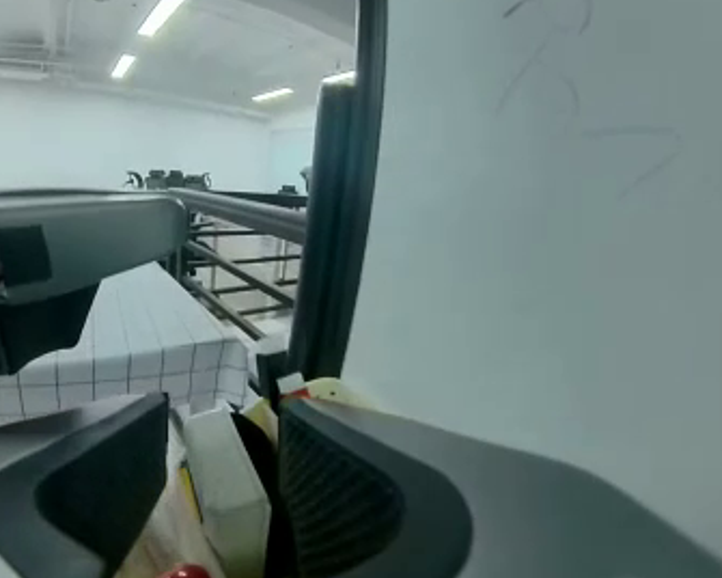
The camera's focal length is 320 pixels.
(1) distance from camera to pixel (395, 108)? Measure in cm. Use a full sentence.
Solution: The depth of pixel (395, 108) is 15.0 centimetres.
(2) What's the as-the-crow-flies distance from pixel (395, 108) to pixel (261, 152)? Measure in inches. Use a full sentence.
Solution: Pixel (395, 108) and pixel (261, 152) are 202.6 inches apart.
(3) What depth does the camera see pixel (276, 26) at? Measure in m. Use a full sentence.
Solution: Measured from the camera, pixel (276, 26) is 3.067 metres away.
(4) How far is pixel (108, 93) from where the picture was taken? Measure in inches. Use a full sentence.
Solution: The camera sees pixel (108, 93) at a depth of 126.5 inches.
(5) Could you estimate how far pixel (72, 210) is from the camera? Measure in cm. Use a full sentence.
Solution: From the lens, pixel (72, 210) is about 7.3 centimetres away.
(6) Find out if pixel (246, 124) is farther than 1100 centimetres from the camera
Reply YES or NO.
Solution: NO.
